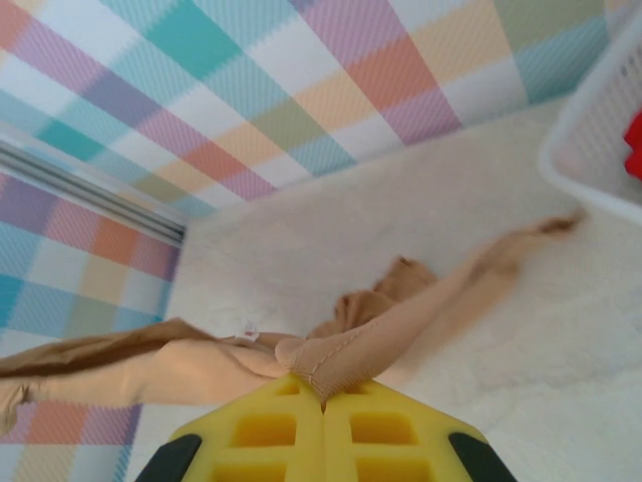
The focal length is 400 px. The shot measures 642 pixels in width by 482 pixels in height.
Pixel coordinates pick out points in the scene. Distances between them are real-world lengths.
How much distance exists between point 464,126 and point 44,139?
0.691 meters

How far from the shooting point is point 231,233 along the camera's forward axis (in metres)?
0.793

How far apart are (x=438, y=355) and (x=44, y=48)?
0.619 metres

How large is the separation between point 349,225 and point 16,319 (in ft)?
1.956

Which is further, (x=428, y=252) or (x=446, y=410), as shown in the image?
(x=428, y=252)

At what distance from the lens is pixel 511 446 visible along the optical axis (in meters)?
0.373

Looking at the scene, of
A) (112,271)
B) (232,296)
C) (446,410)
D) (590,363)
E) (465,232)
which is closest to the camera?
(590,363)

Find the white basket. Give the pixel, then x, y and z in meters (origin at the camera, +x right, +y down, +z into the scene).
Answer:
(588, 161), at (0.250, -0.074, 0.358)

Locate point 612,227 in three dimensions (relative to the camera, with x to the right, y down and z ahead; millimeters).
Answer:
(295, -15, 389)

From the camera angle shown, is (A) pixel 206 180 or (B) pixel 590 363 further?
(A) pixel 206 180

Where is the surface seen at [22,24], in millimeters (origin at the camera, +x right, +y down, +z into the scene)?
(-354, -262, 472)

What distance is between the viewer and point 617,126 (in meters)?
0.360

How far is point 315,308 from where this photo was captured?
1.919ft

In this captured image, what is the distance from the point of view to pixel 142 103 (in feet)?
1.893

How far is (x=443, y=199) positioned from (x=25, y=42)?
0.571 meters

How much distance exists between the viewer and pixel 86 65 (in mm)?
520

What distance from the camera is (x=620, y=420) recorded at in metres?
0.333

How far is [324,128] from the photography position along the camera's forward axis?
588 mm
